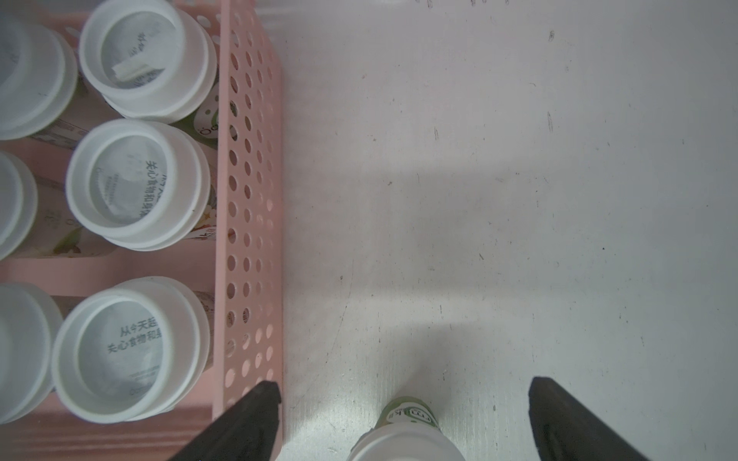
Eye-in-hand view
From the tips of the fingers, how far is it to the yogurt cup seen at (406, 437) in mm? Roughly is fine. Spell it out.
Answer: Fifty-four millimetres.
